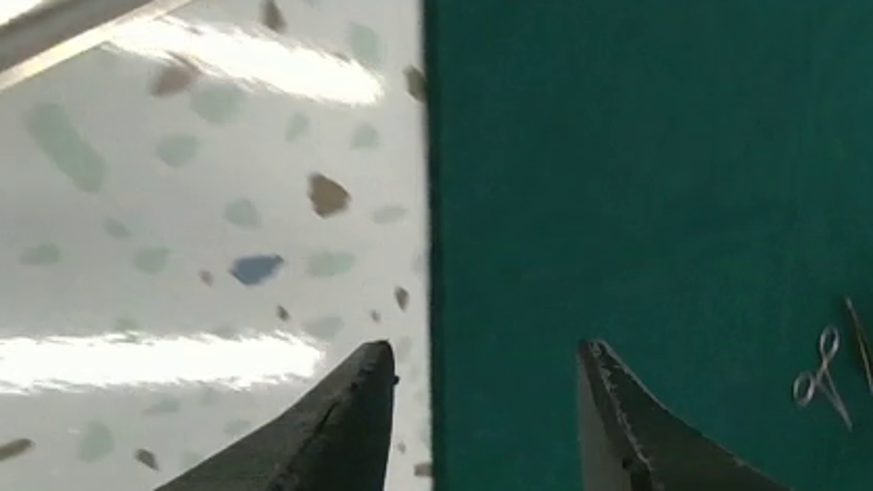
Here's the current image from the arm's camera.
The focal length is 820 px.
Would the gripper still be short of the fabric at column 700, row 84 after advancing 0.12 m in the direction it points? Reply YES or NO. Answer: YES
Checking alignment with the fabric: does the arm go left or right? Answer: right
